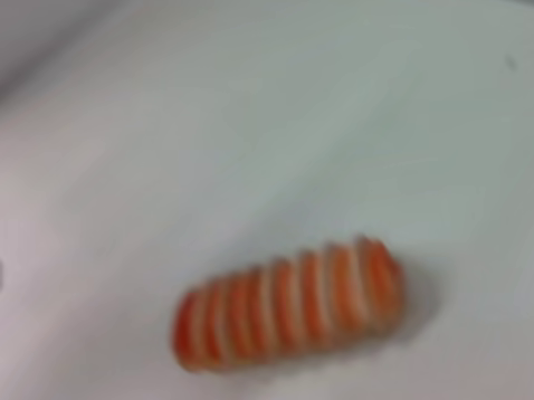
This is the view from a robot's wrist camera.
The estimate for the length of the bread is 131mm.
A grasp on the bread requires a jaw opening of about 53mm.
The estimated depth of the bread from the camera is 353mm.
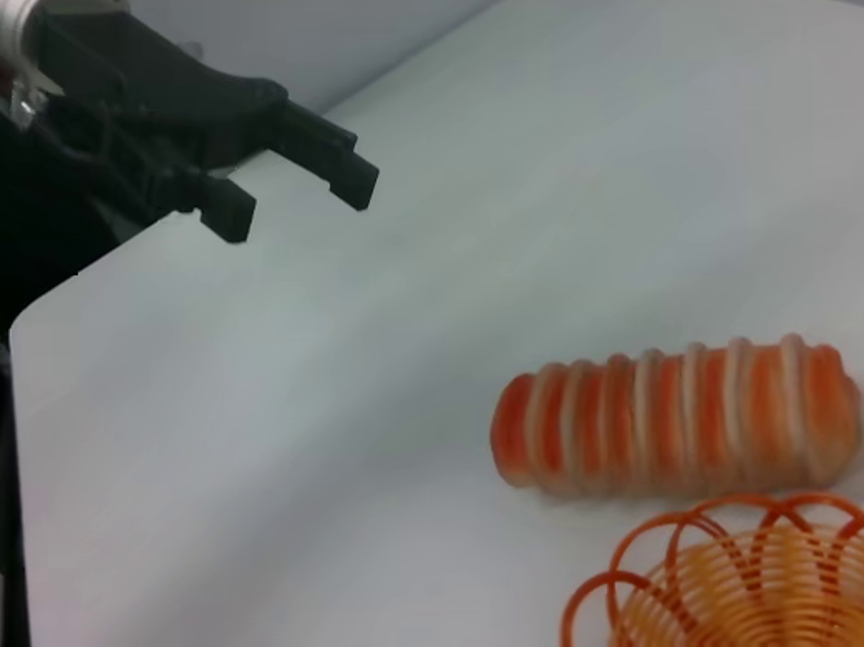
The estimated depth of the bread from the camera is 371mm.
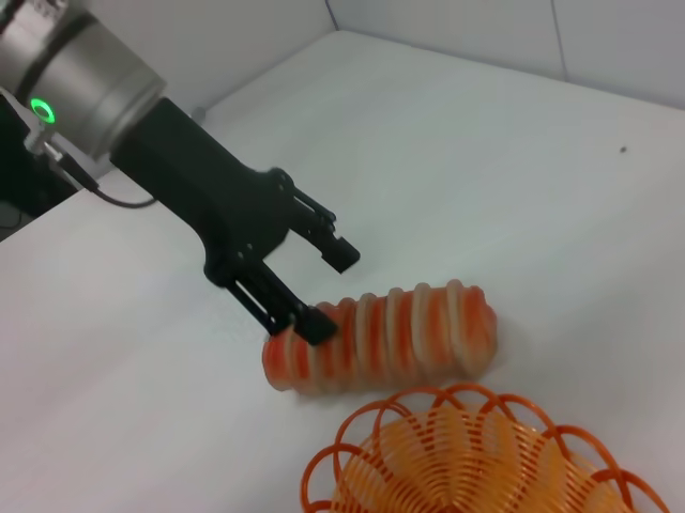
The estimated depth of the bread from the camera is 352mm.
